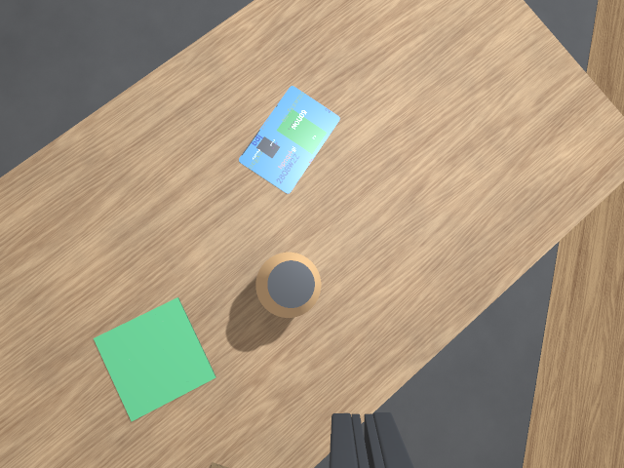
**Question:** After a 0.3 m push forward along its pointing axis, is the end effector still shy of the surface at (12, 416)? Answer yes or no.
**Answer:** No.

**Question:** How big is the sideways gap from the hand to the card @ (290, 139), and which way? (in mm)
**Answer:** 33 mm left.

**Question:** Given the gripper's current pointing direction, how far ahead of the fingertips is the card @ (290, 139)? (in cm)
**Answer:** Around 31.5 cm.

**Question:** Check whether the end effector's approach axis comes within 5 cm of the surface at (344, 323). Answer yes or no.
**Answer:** No.

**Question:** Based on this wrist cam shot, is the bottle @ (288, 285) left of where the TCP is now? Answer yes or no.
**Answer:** Yes.

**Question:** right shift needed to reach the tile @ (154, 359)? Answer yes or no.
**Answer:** No.

